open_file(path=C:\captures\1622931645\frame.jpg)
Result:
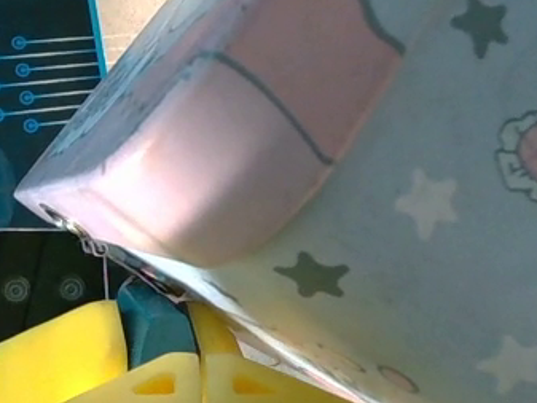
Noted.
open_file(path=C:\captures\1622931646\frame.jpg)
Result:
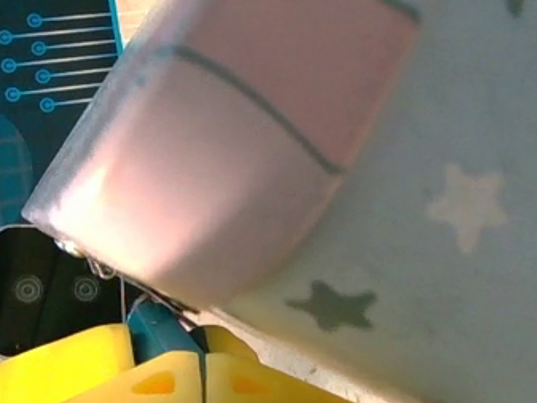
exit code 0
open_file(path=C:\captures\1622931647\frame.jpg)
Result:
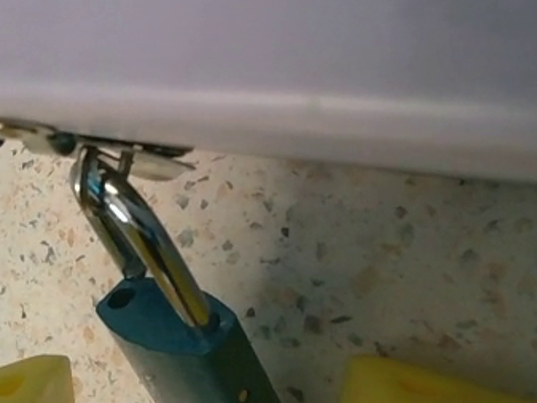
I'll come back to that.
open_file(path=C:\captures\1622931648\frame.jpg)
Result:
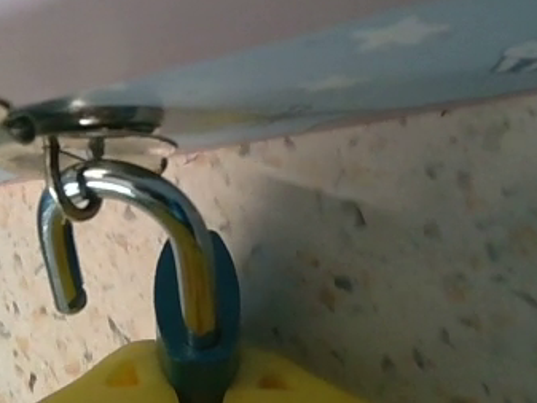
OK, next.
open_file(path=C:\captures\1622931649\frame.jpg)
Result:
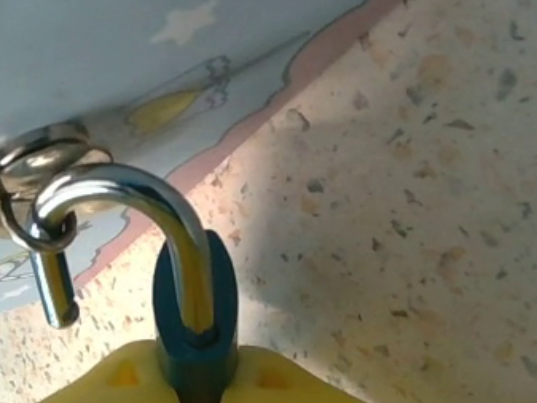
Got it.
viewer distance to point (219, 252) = 3 in
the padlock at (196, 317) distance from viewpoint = 3 in
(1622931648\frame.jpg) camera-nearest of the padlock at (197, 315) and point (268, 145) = the padlock at (197, 315)
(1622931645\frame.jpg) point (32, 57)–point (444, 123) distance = 31 in
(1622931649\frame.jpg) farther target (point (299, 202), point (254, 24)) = point (299, 202)
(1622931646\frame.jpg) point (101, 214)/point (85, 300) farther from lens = point (85, 300)
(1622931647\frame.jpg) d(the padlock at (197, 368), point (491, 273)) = 2 in
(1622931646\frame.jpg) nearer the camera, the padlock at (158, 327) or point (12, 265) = the padlock at (158, 327)
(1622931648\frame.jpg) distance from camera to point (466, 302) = 4 in
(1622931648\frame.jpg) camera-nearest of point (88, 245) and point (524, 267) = point (524, 267)
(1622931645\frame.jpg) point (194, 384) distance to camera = 3 in
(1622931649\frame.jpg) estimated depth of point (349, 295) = 4 in
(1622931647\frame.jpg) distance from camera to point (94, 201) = 3 in
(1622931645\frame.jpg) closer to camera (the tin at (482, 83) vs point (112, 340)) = the tin at (482, 83)
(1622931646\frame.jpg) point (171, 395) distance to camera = 3 in
